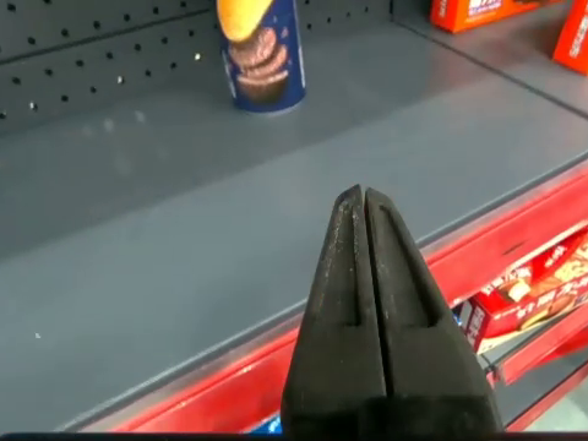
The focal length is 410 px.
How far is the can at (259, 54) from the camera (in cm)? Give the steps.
Actual size ≈ 5.9 cm
Endpoints: (223, 58), (300, 50)
Apparent size = √((300 − 223)² + (58 − 50)²) = 77 px
Depth = focal length × actual size / apparent size = 410 × 5.9 / 77 = 31.4 cm
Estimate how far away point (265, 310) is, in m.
0.216
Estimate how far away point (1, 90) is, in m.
0.330
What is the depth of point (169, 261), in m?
0.242
